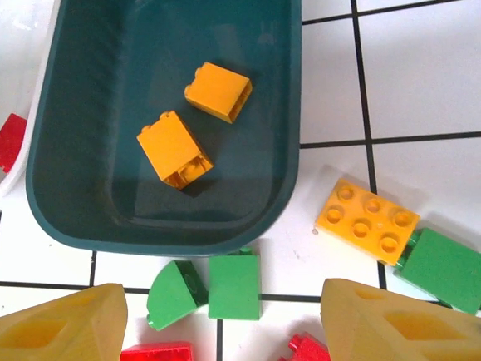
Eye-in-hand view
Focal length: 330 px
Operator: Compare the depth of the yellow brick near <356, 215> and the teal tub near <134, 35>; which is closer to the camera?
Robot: The yellow brick.
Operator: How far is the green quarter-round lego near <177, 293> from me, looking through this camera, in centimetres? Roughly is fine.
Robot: Approx. 20 cm.
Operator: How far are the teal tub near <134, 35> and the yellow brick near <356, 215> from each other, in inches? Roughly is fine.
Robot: Approx. 9 in.
